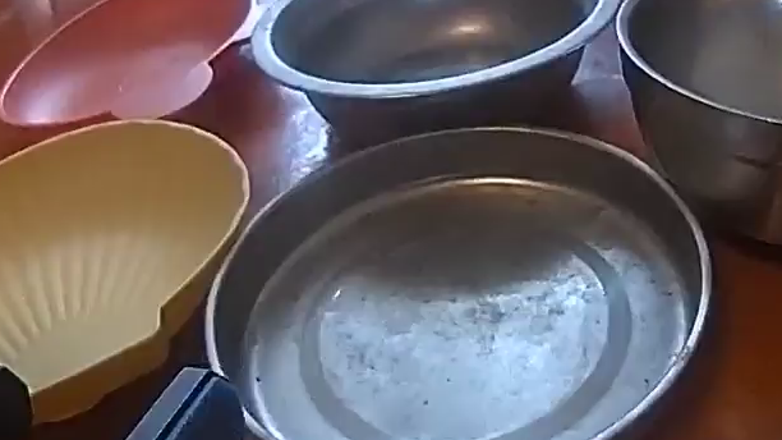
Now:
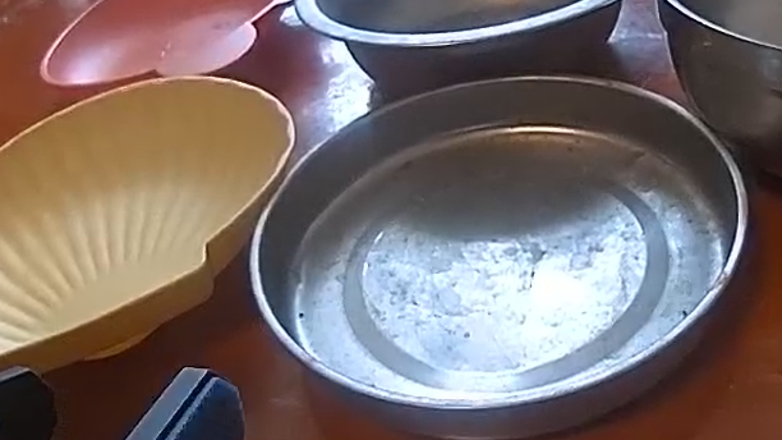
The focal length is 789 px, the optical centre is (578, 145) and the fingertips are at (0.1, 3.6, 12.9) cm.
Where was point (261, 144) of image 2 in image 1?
[216, 197]
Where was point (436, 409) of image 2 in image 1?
out of view
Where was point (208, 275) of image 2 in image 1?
[163, 339]
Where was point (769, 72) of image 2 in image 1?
[734, 138]
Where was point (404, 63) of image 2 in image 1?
[361, 112]
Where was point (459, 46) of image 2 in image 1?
[417, 98]
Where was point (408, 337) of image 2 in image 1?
[366, 404]
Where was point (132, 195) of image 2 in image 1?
[87, 246]
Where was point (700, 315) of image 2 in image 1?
[663, 387]
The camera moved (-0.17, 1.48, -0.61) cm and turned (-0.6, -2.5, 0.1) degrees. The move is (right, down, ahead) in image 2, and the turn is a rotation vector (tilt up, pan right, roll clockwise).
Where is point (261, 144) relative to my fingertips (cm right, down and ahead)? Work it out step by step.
Same point in image 1: (216, 197)
Lens distortion: too large to triangulate
Depth ≈ 25.3 cm
Right of the camera ≈ -10.8 cm
Down from the camera ≈ 0.0 cm
From the fingertips = (right, down, depth) - fingertips = (-10.8, 0.0, 25.3) - (0.1, 3.6, 12.9) = (-10.9, -3.6, 12.4) cm
If I closed now, would that point be between the fingertips? no
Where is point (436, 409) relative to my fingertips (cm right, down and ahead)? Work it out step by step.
Same point in image 1: out of view, so can't triangulate
Depth ≈ 16.0 cm
Right of the camera ≈ -3.0 cm
Down from the camera ≈ 5.6 cm
From the fingertips = (right, down, depth) - fingertips = (-3.0, 5.6, 16.0) - (0.1, 3.6, 12.9) = (-3.1, 2.0, 3.1) cm
If I closed now, would that point be between the fingertips? no
